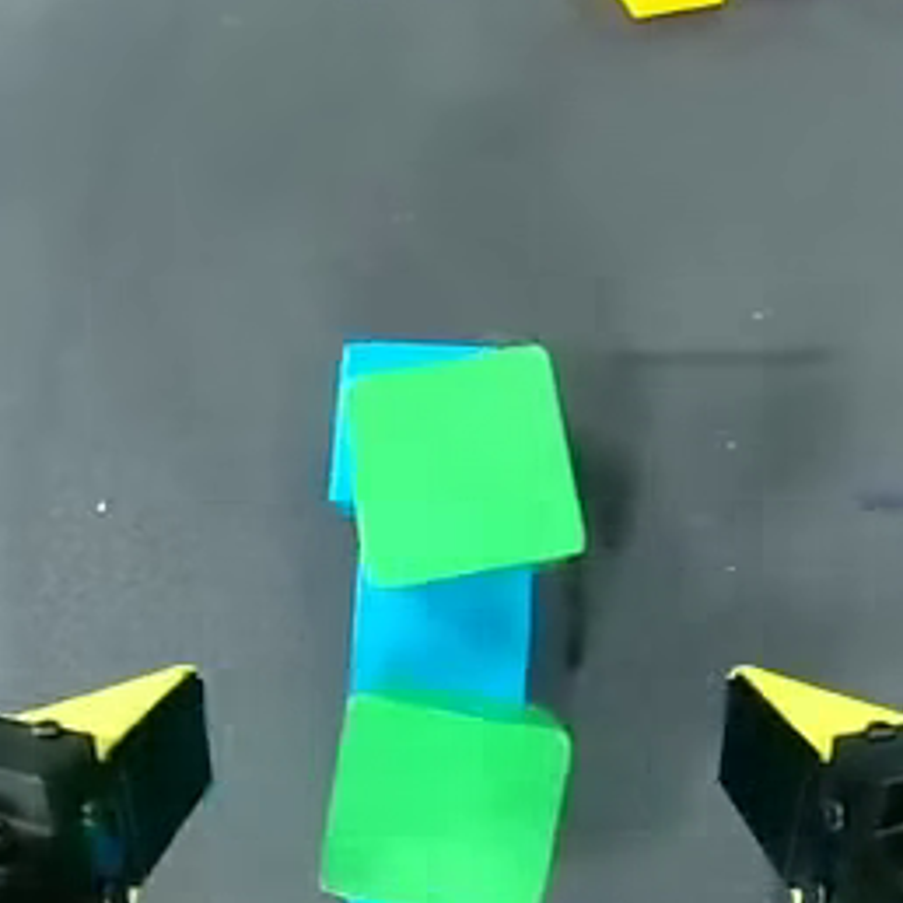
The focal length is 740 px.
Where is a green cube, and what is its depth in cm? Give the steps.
Pixel: (463, 488)
Edges: (355, 484), (569, 448)
Apparent size = √((569 - 355)² + (484 - 448)²) = 217 px
Physical size ≈ 2.9 cm
Depth = focal length × physical size / apparent size = 740 × 2.9 / 217 = 9.9 cm
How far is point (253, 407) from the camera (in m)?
0.164
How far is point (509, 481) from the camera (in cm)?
9.9
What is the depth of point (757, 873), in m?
0.135
